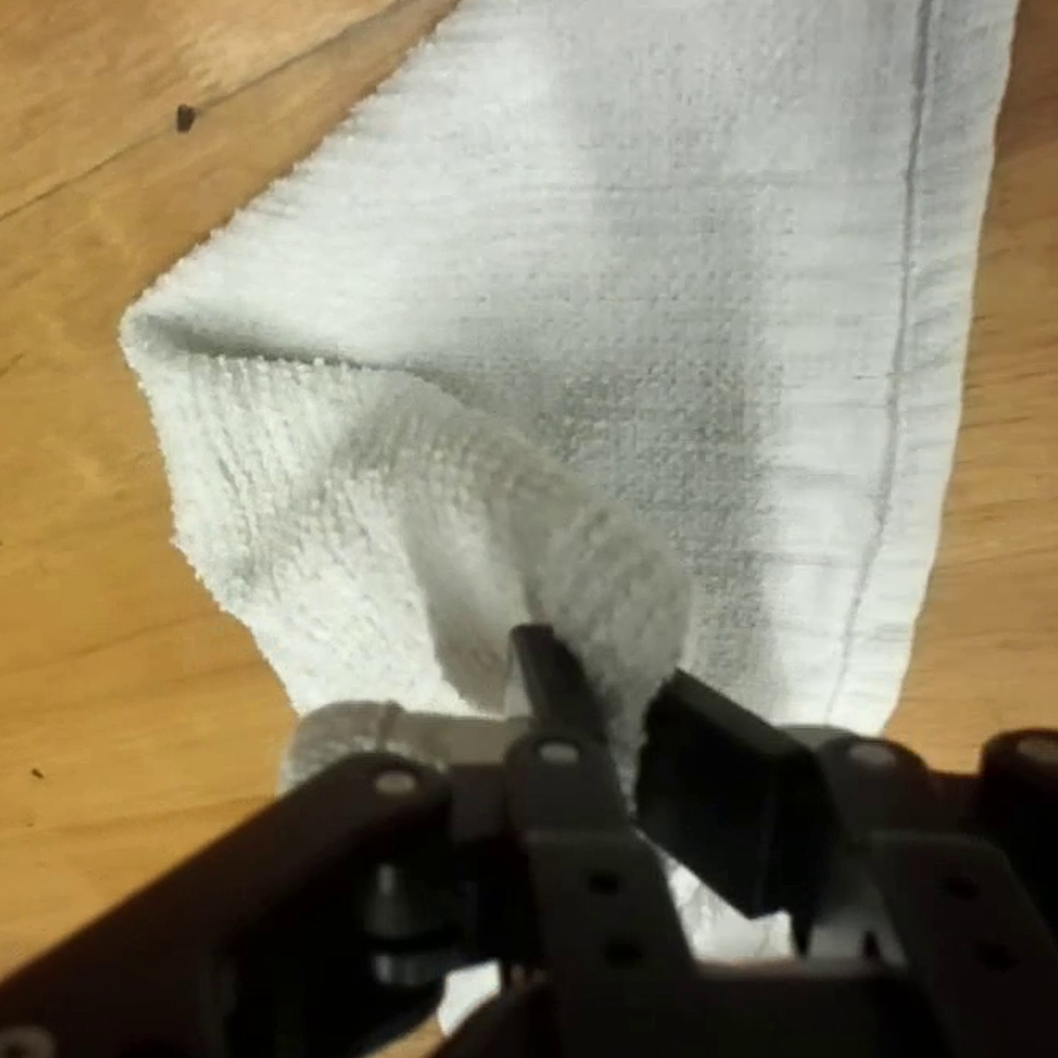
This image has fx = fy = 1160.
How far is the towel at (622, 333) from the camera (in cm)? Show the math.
Physical size ≈ 17.8 cm
Endpoints: (168, 273), (960, 379)
Size in pixels = √((960 − 168)² + (379 − 273)²) = 799 px
Depth = focal length × physical size / size in pixels = 1160 × 17.8 / 799 = 25.8 cm
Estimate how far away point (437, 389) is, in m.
0.270
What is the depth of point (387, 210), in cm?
25.7
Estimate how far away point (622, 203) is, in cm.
24.1
